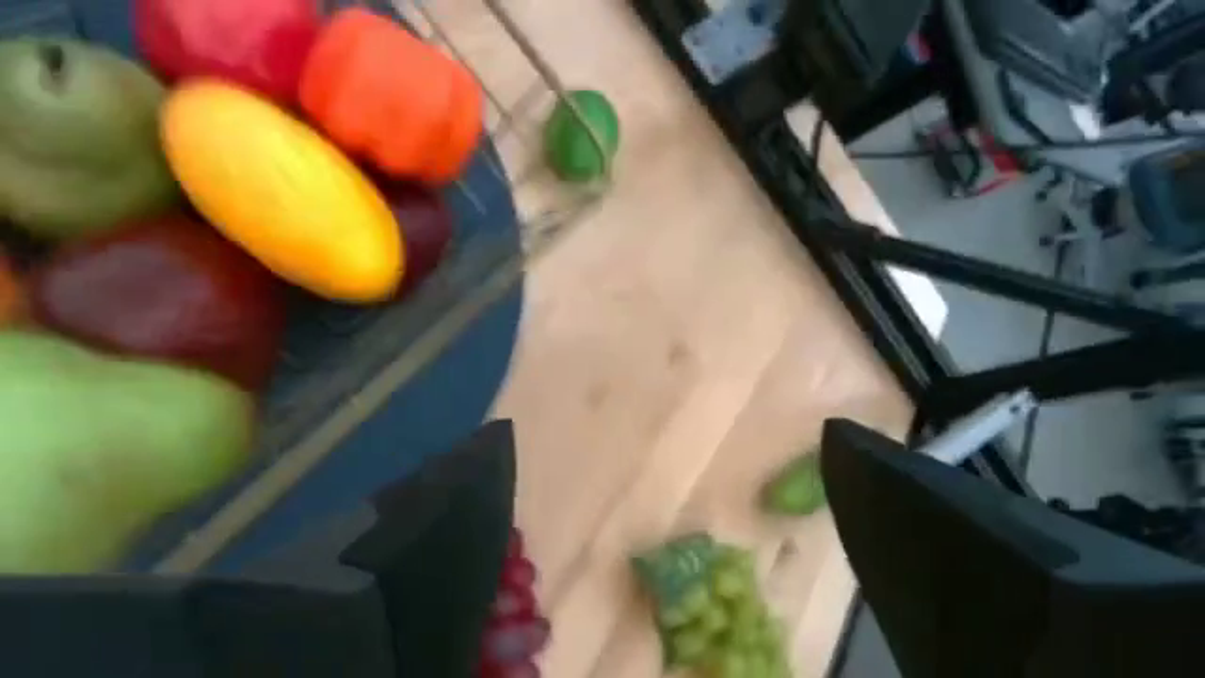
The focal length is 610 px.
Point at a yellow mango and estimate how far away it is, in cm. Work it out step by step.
Pixel: (283, 189)
Edges: (164, 104), (399, 280)
Size in pixels = √((399 - 164)² + (280 - 104)²) = 294 px
Actual size ≈ 10.4 cm
Distance = focal length · actual size / size in pixels = 610 · 10.4 / 294 = 21.6 cm
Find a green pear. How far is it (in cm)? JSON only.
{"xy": [85, 443], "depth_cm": 16.5}
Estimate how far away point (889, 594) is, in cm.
8.4
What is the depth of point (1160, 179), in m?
3.300
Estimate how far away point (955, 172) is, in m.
2.977
